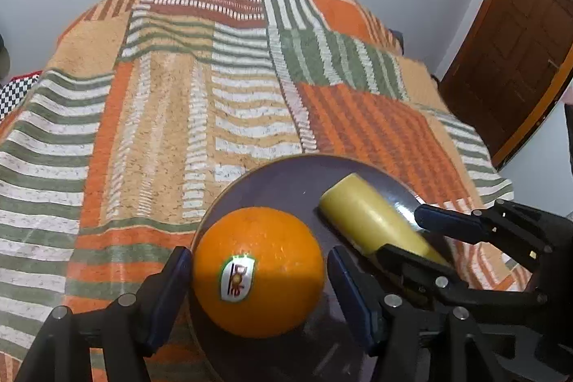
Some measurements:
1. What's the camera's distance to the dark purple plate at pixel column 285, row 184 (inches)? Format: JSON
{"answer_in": 7}
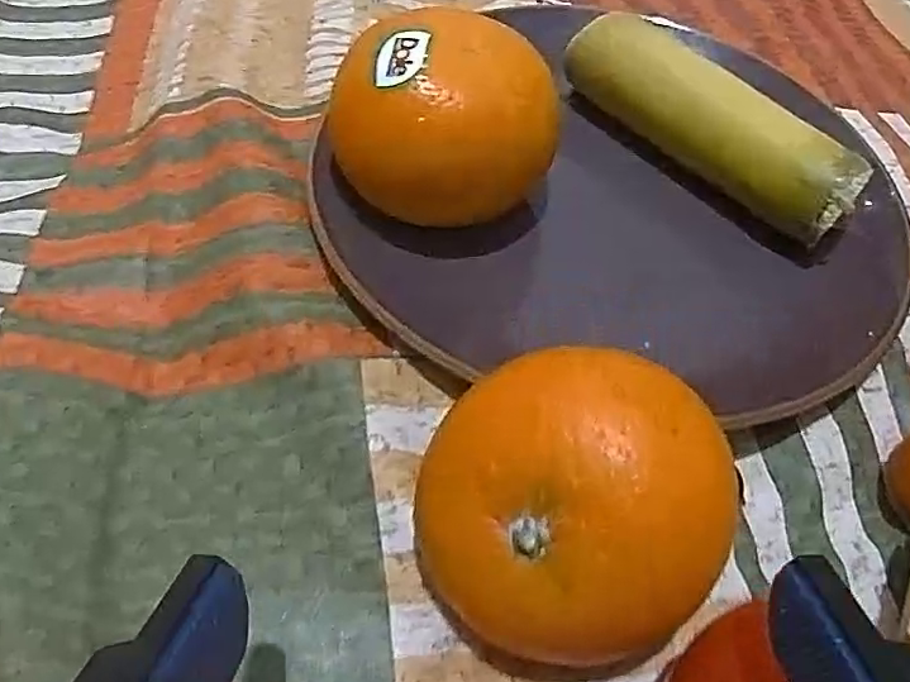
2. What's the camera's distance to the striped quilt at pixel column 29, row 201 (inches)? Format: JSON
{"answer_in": 9}
